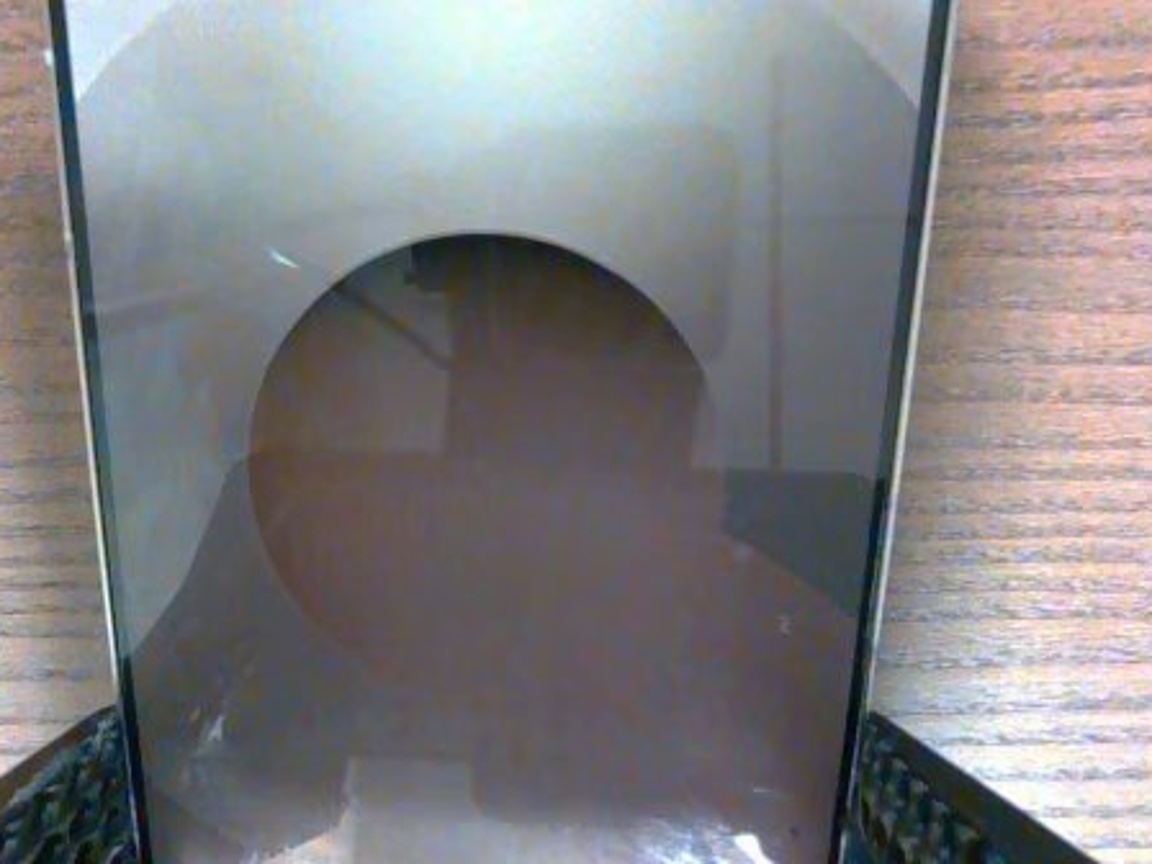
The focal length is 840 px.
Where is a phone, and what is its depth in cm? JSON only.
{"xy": [497, 240], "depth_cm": 7.8}
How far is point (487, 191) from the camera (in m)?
0.077
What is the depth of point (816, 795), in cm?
9.1
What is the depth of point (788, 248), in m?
0.078
